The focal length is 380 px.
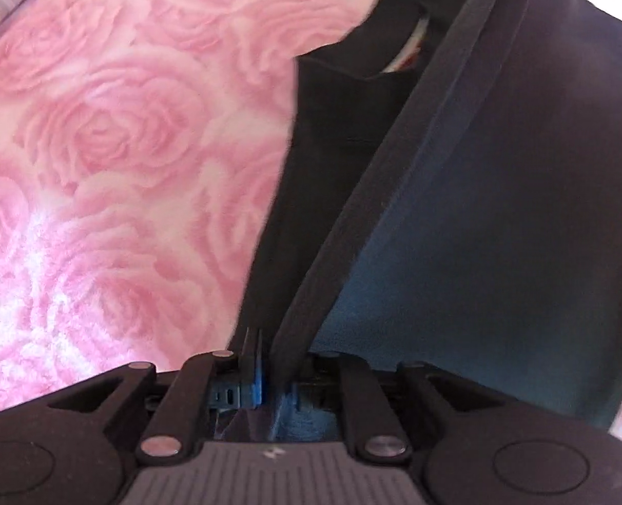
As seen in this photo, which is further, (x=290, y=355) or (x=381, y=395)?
(x=290, y=355)

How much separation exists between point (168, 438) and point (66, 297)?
0.206 metres

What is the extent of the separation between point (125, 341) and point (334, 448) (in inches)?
7.59

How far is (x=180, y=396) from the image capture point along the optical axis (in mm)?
76

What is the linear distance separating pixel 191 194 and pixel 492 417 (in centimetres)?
21.2

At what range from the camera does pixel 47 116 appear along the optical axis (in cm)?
23.5

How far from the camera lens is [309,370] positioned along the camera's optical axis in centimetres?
10.8

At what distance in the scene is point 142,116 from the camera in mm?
240

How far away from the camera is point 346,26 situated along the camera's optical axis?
0.259 m

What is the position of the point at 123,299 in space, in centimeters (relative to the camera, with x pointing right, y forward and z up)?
(-11.6, 21.9, -2.9)

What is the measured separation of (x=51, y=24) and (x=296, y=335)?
1.181 feet

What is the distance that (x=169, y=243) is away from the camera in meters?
0.226

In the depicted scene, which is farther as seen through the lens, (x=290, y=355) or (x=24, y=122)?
(x=24, y=122)

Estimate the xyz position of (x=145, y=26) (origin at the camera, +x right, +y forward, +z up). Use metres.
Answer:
(-0.130, 0.252, 0.185)

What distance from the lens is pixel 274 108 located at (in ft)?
0.803

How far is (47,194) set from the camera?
0.745 ft

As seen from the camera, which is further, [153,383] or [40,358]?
[40,358]

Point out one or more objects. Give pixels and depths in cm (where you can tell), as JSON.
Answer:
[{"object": "black garment", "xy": [512, 204]}, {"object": "pink rose-patterned blanket", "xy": [76, 148], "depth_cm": 23.4}]
